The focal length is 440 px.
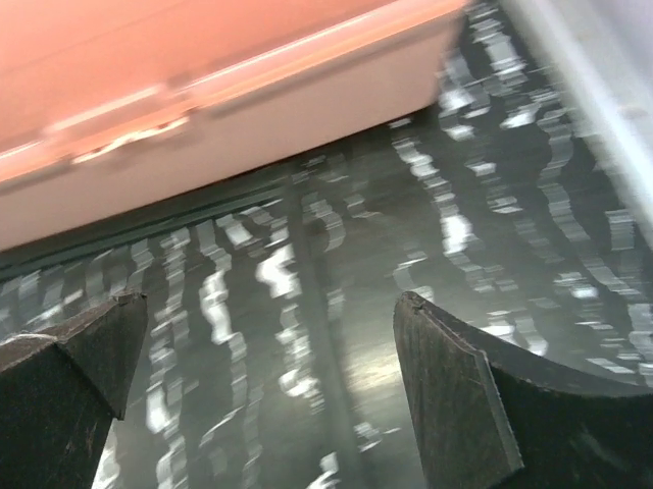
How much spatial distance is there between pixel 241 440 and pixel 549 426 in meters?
0.257

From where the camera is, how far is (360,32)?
9.70 inches

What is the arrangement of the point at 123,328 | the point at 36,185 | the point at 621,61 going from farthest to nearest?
1. the point at 621,61
2. the point at 36,185
3. the point at 123,328

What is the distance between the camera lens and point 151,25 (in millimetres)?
214

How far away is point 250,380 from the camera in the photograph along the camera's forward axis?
0.972 ft

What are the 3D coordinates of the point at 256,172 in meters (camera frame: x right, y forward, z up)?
(-0.056, 0.351, 0.057)

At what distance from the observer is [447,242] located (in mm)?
311

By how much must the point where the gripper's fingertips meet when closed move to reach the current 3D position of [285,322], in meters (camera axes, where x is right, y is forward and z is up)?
(-0.009, 0.160, -0.035)

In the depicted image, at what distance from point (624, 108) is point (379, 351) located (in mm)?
249

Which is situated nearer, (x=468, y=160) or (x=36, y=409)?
(x=36, y=409)

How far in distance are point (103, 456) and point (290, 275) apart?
0.181m

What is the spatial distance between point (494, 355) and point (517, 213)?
0.244 meters

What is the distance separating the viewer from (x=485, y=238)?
30.8 centimetres

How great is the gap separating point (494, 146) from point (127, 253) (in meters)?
0.293

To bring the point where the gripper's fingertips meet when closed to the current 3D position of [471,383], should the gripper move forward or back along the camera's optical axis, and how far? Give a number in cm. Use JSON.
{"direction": "back", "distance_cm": 5.8}

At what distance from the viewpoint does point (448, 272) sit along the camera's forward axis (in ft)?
0.996

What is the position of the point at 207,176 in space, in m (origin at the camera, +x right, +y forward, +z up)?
(-0.092, 0.335, 0.052)

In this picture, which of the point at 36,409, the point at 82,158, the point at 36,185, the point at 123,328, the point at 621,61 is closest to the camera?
the point at 36,409

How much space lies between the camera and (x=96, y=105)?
244 millimetres

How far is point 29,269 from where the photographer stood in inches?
13.81

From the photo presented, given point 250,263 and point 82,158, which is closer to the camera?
point 82,158

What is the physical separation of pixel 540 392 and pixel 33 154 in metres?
0.295

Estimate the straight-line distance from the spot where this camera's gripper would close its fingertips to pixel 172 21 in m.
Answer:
0.157

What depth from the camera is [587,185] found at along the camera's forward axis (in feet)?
1.020

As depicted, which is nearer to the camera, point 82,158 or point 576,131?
point 82,158

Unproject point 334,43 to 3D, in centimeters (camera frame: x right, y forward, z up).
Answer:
(0.4, 24.7, 11.2)

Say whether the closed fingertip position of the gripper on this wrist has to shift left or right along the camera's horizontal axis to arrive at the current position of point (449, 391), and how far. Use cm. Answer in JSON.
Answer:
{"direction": "right", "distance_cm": 4.8}
